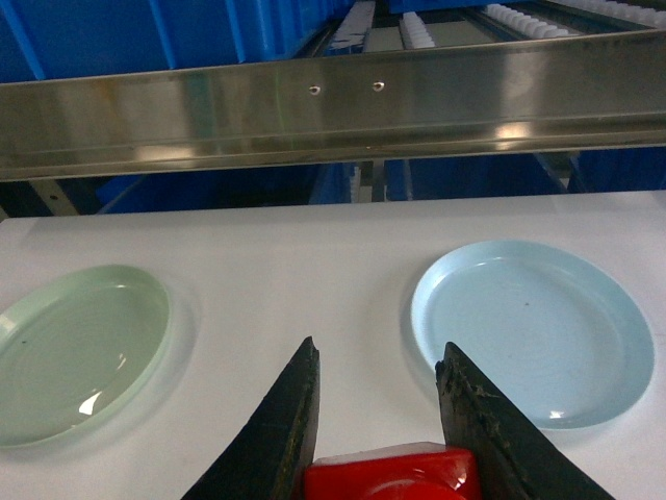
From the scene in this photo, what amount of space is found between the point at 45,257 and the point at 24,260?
2.5cm

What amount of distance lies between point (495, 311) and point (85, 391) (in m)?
0.36

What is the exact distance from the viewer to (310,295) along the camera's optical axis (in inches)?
16.18

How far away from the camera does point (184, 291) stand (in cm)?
42.5

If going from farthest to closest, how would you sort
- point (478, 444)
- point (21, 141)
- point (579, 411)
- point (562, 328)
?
point (21, 141), point (562, 328), point (579, 411), point (478, 444)

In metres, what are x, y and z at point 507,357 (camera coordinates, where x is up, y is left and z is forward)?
(-0.082, -0.137, 0.340)

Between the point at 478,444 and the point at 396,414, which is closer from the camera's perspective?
the point at 478,444

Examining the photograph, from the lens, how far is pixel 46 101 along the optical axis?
400 mm

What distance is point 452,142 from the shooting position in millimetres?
410

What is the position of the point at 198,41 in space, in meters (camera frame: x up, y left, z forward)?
(0.192, 0.125, 0.369)

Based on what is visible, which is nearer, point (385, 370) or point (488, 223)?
point (385, 370)

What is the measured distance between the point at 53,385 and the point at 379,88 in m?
0.38

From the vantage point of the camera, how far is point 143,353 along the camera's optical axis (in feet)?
1.21

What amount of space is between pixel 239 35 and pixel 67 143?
0.717 ft

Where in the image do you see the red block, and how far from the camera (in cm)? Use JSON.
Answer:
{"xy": [389, 474], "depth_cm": 7.0}

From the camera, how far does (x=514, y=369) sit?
1.091 ft

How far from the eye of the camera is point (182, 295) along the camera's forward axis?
421 millimetres

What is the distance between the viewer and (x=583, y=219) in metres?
0.45
